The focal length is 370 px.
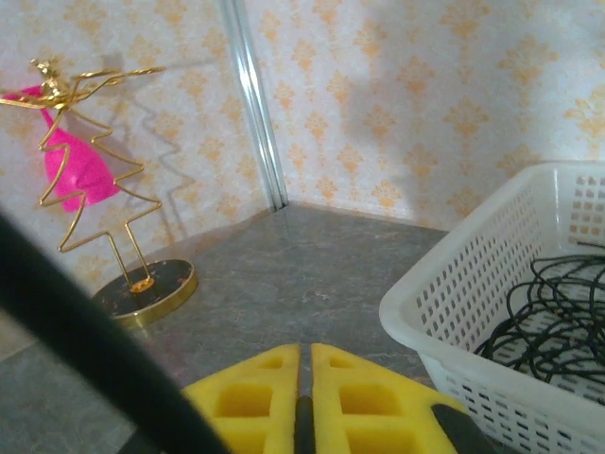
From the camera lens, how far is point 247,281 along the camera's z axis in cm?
53.8

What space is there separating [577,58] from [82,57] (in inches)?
25.96

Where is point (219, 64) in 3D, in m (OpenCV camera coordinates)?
(-0.169, -0.310, 0.717)

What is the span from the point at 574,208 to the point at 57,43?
2.386ft

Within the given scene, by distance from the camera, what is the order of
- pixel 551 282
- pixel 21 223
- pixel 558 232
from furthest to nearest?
pixel 21 223, pixel 558 232, pixel 551 282

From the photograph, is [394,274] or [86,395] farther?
[394,274]

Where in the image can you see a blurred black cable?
(85, 345)

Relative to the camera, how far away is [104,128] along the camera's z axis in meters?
0.595

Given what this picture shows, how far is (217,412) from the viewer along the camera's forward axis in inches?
2.60

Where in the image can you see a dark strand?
(302, 423)

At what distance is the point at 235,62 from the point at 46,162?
0.390 m

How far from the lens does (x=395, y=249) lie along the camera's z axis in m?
0.535

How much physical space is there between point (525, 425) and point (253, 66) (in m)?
0.719

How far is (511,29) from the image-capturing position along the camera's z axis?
0.417m

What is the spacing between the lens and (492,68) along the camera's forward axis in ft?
1.467

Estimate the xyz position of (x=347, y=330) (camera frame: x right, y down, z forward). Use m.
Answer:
(0.044, 0.115, 0.397)

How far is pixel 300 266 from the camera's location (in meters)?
0.545

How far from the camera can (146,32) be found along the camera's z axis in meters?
0.618

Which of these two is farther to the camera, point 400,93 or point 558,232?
point 400,93
